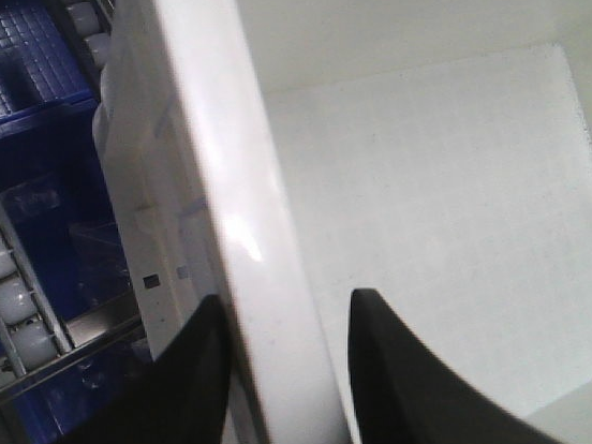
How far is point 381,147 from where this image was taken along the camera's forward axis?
0.35m

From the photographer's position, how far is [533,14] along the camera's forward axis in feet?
1.11

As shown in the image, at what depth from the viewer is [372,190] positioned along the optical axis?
34.5 centimetres

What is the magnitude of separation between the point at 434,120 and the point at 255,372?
0.31 m

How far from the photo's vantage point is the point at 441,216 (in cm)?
36.5

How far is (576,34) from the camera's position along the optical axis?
40.8 centimetres

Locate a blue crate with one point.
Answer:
(15, 60)

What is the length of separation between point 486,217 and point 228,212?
0.32 meters

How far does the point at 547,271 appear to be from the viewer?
1.304 ft

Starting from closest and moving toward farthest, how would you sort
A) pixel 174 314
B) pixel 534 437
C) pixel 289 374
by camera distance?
pixel 534 437
pixel 289 374
pixel 174 314

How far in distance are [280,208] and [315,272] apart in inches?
9.11

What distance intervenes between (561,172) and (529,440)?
39.4 cm

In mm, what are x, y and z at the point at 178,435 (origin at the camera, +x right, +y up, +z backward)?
(-15, -27, -70)

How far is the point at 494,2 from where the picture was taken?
30.3 centimetres

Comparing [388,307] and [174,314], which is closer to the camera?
[388,307]

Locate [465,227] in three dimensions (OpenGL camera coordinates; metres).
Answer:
(0.118, -0.004, -0.373)

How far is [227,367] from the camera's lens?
0.10 metres

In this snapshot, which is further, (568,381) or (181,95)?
(568,381)
